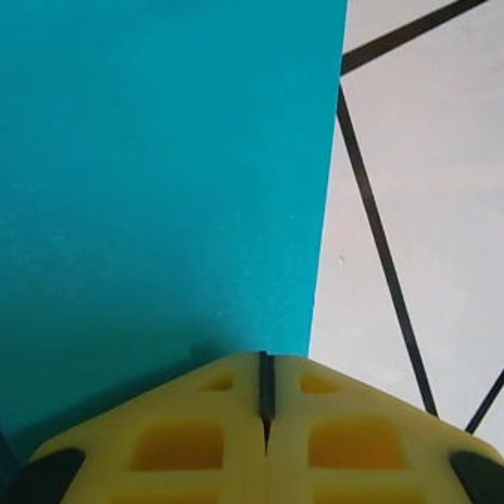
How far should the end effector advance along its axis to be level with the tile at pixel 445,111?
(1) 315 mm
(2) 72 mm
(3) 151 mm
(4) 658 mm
(2) 72 mm
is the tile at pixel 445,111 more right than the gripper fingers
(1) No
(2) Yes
(2) Yes
